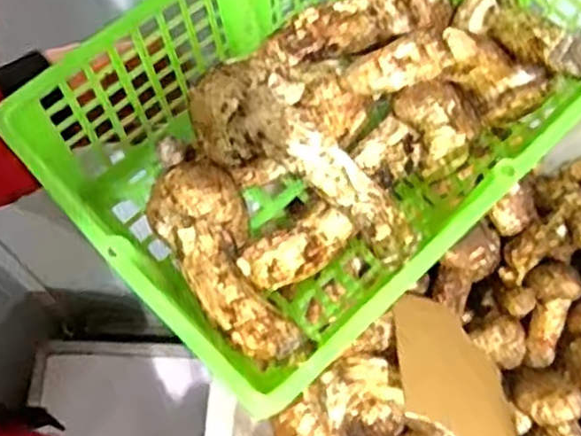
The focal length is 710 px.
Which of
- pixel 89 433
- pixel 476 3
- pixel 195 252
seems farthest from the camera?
pixel 89 433

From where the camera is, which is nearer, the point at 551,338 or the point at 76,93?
the point at 76,93

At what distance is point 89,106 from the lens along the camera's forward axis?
0.409 meters

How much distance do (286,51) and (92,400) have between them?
42.27 inches

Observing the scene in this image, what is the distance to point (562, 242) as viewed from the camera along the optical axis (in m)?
0.492

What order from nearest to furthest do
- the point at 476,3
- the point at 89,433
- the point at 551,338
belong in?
the point at 476,3, the point at 551,338, the point at 89,433

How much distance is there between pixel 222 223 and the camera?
1.291 feet

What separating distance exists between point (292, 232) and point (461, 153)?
11.7 centimetres

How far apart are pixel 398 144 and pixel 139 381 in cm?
105.5

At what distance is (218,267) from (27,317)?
1155 mm

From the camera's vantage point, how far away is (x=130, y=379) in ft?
4.461

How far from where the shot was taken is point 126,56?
0.405m

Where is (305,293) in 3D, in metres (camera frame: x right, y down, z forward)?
(0.009, 0.046, 0.430)

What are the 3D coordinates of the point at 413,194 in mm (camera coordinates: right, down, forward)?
(79, -15, 454)

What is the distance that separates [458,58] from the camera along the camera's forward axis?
406 millimetres

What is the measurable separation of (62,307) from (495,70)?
1232 mm

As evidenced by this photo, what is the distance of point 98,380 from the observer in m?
1.360

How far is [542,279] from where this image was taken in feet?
1.658

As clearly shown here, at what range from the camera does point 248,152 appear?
423mm

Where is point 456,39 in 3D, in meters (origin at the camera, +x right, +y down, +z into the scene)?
(0.097, -0.104, 0.408)

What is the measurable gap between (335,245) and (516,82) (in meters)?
0.149

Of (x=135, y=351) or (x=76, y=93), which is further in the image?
(x=135, y=351)

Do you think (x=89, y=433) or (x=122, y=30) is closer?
(x=122, y=30)
